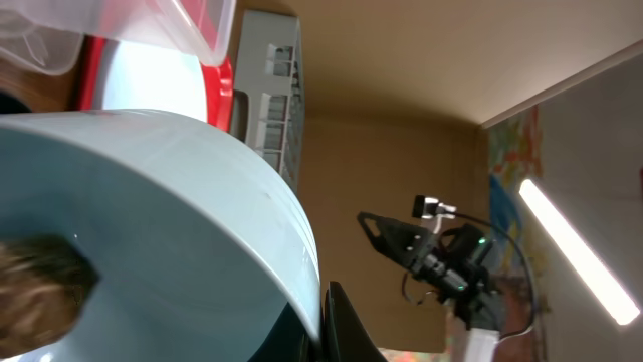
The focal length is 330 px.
Prompt: Give the pixel coordinates of a bowl. Not visible? Then just say "unknown".
Response: (152,212)

